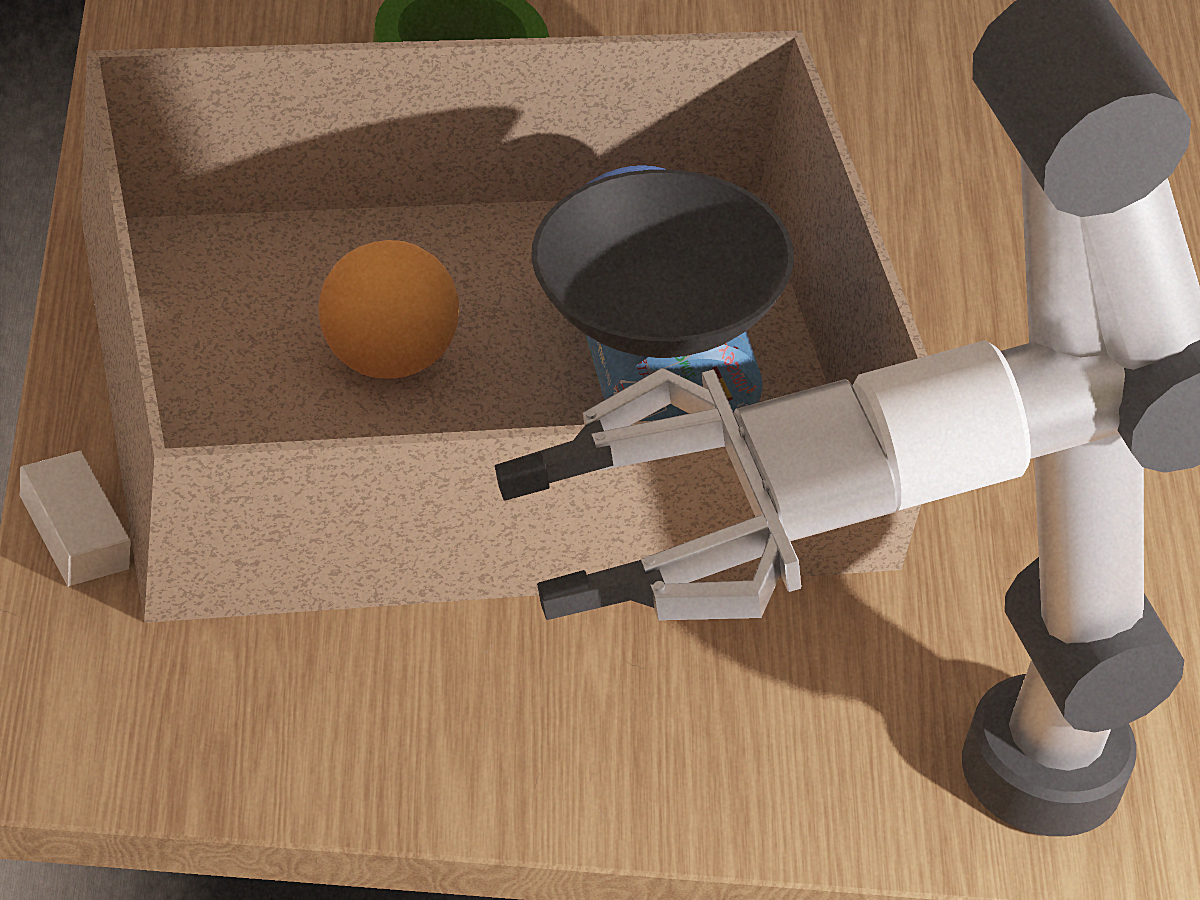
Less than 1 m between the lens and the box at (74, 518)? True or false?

false

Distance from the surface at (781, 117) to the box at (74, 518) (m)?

0.49 m

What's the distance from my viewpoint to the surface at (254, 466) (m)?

1.59 m

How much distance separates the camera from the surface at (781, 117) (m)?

1.90 m

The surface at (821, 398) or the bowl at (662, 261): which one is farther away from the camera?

the bowl at (662, 261)

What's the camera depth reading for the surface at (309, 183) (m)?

1.87 m

